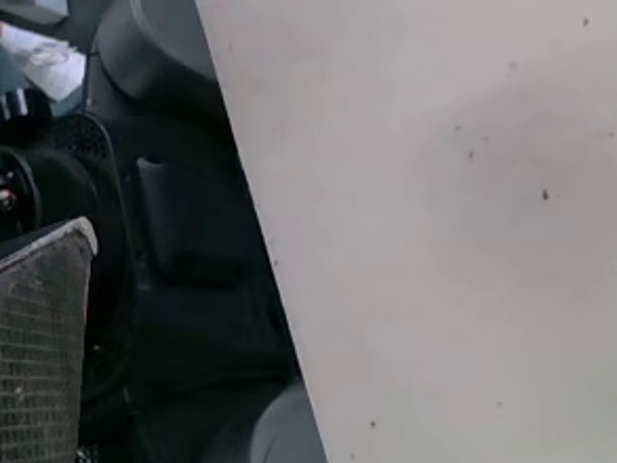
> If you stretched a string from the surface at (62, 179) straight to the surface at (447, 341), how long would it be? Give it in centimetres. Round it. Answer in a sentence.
A string stretched from the surface at (62, 179) to the surface at (447, 341) would measure 20cm.
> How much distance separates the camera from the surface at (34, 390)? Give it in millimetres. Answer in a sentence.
Seen from the camera, the surface at (34, 390) lies at a depth of 83mm.
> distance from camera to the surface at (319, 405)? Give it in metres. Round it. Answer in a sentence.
From the lens, the surface at (319, 405) is about 0.18m away.
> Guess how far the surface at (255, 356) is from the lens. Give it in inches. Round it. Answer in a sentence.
The surface at (255, 356) lies at roughly 14in from the camera.
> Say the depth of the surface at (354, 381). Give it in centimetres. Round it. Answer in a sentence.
Relative to the camera, the surface at (354, 381) sits at a depth of 17cm.
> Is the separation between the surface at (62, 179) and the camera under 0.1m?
No
